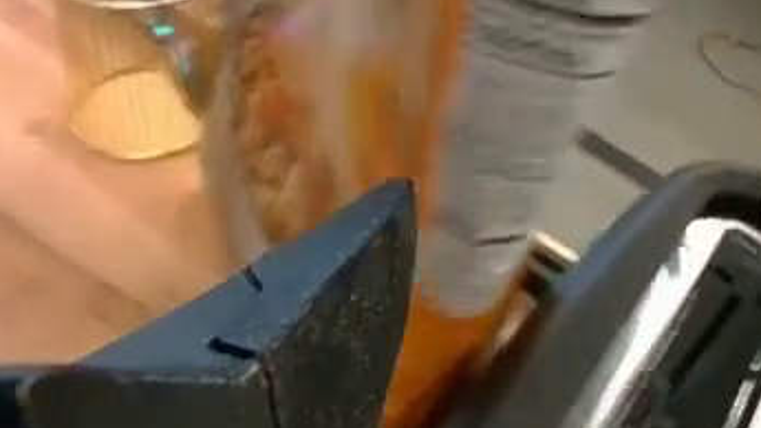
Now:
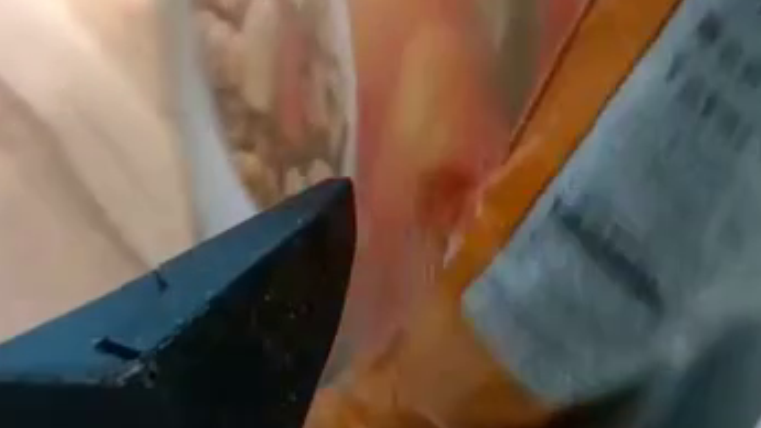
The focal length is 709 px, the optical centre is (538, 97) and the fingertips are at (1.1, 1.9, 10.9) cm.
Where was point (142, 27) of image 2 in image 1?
[199, 214]
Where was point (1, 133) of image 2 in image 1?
[109, 314]
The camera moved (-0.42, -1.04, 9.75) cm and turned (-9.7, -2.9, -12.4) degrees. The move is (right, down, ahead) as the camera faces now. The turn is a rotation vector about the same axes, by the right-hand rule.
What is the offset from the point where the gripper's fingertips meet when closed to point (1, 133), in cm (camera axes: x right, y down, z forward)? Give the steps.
Same point in image 1: (109, 314)
Lens distortion: small
With the camera's turn undone = (109, 314) rotated by (9.7, 2.9, 12.4) degrees = (145, 98)
Shift in x = 145 − 1 = 144 px
Pixels from centre = 145 − 538 = -393 px
Depth = (focal length × move right − pixels from centre × move ahead) / shift = (709 × (-0.42) − (-393) × 9.75) / 144 = (-297.78 − (-3831.75)) / 144 = 3533.97 / 144 = 24.5 cm
Right of the camera ≈ -18.8 cm
Down from the camera ≈ 1.3 cm
From the fingertips = (right, down, depth) − fingertips = (-18.8, 1.3, 24.5) − (1.1, 1.9, 10.9) = (-19.9, -0.6, 13.6) cm
Would closing now pinch that exact spot? no
